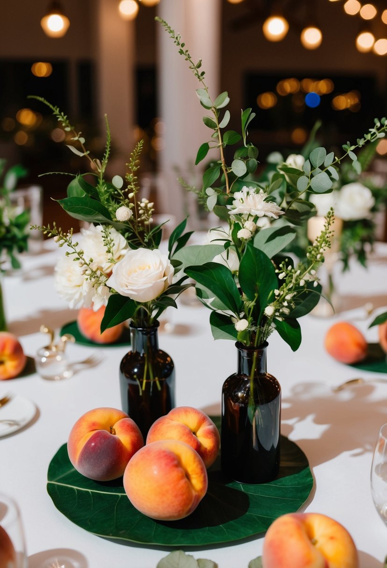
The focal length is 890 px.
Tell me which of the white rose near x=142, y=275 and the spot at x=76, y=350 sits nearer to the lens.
The white rose near x=142, y=275.
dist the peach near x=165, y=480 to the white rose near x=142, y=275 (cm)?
19.1 cm.
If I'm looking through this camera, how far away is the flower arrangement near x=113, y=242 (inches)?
35.3 in.
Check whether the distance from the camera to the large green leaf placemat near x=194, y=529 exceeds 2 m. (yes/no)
No.
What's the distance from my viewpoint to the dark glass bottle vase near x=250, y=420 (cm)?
88.0 cm.
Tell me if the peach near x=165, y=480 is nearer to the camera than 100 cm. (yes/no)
Yes.
